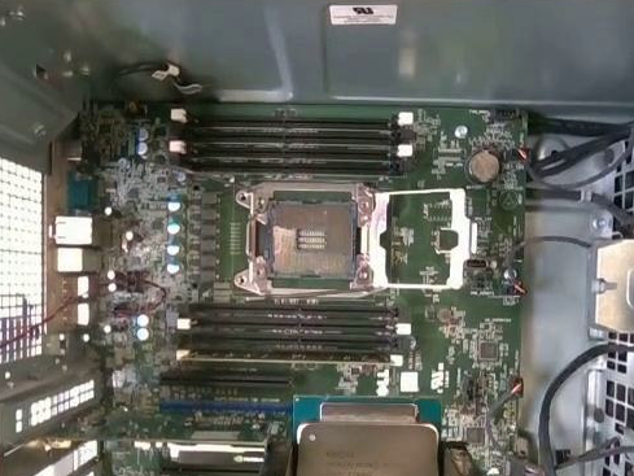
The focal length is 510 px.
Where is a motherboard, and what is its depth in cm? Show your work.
Pixel: (307, 250)
Endpoints: (97, 306), (519, 306)
Size in the image = 519 − 97 = 422 px
Real size ≈ 28.6 cm
Distance from the camera = focal length × real size ÷ size in the image = 510 × 28.6 ÷ 422 = 34.6 cm
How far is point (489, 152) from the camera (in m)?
0.339
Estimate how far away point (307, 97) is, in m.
0.336
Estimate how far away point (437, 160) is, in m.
0.345
